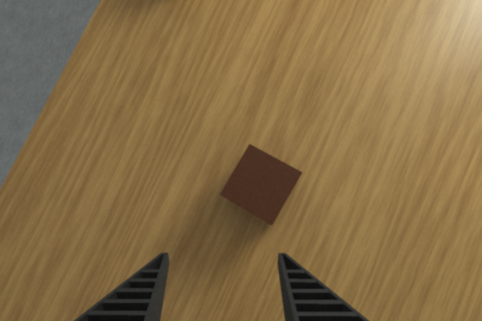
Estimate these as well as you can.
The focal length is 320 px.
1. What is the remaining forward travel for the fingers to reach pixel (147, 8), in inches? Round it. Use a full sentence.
Along where the gripper points, the separation between its tips and pixel (147, 8) is 8 inches.
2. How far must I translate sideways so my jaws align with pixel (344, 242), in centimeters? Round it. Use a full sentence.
The left-right offset of pixel (344, 242) with respect to the end effector is 8 centimeters to the right.
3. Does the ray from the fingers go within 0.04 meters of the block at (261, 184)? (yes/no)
yes
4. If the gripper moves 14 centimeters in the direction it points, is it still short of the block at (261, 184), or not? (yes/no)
no
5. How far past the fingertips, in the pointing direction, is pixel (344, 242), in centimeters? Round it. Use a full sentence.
Measured along the approach axis, the fingertips are short of pixel (344, 242) by 6 centimeters.
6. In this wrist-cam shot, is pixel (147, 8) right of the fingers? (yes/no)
no
